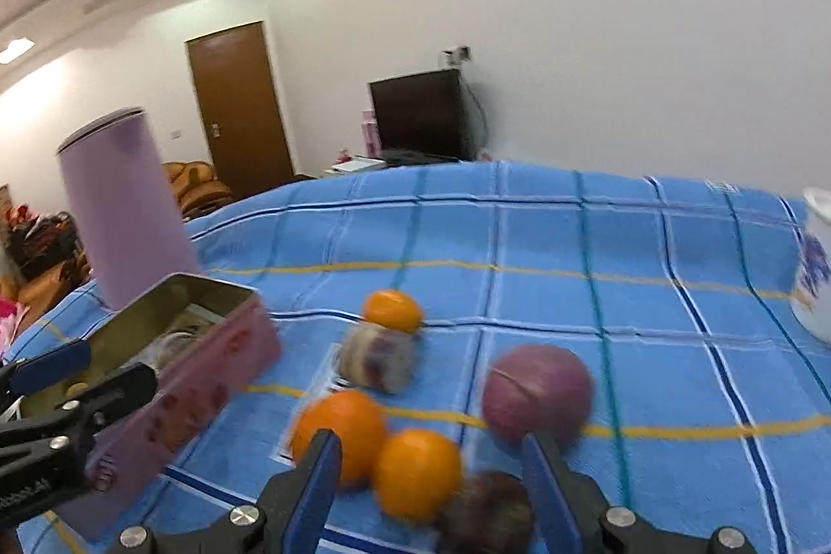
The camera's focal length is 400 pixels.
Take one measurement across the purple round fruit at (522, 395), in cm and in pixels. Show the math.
Physical size ~ 4.7 cm
Edge pixels: (482, 393), (593, 400)
Apparent size = sqrt((593 - 482)**2 + (400 - 393)**2) = 111 px
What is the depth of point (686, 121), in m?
0.909
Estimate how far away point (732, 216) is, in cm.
27.1
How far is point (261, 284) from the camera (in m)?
0.361
